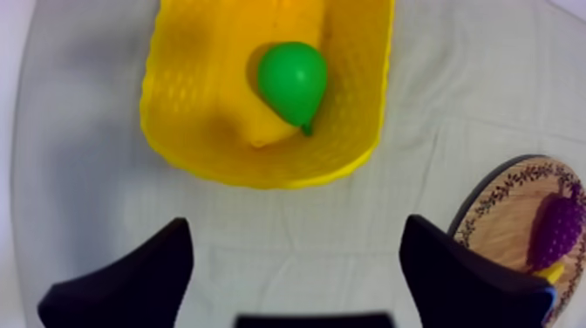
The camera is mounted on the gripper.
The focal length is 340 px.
**Question:** Determine whether the green pear at (293,81) is wider than 0.1 meters. Write 1 for yes and 0 for no.
**Answer:** 0

**Question:** What's the length of the vector from the yellow basket at (183,131) to the green pear at (293,81), in m? Roughly is fine. Reply in plain English.
**Answer:** The direct distance between the yellow basket at (183,131) and the green pear at (293,81) works out to 0.11 meters.

**Question:** What is the depth value of the green pear at (293,81), in m? Roughly is fine. Reply in plain English.
**Answer:** The green pear at (293,81) lies at roughly 0.30 meters from the camera.

